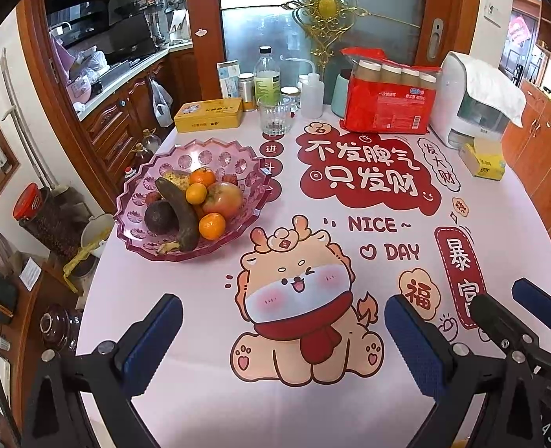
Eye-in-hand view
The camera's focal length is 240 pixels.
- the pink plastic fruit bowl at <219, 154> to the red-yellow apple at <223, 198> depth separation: 94 mm
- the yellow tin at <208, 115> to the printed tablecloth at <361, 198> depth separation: 131 mm
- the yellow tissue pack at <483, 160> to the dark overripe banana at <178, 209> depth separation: 114 mm
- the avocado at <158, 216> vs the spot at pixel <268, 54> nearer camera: The avocado at <158, 216>
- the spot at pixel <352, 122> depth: 568 mm
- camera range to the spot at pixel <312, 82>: 560 mm
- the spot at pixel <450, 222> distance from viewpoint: 408 mm
